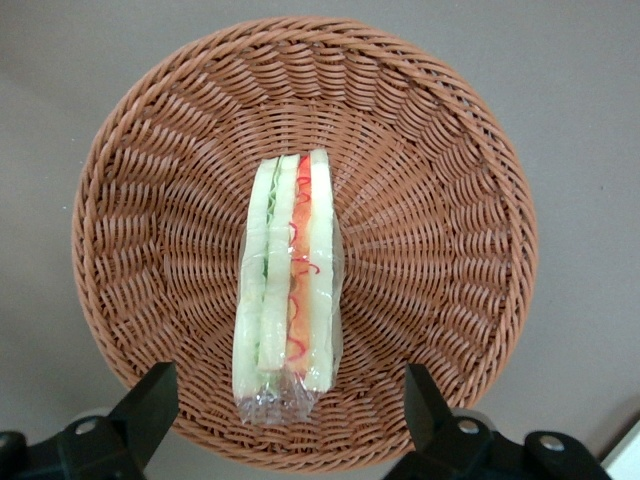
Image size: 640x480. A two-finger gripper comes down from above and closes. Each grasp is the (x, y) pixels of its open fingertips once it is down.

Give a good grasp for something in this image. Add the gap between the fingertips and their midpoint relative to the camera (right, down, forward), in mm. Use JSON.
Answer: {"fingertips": [[228, 309], [347, 304]], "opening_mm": 63, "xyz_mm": [-18, 32, 202]}

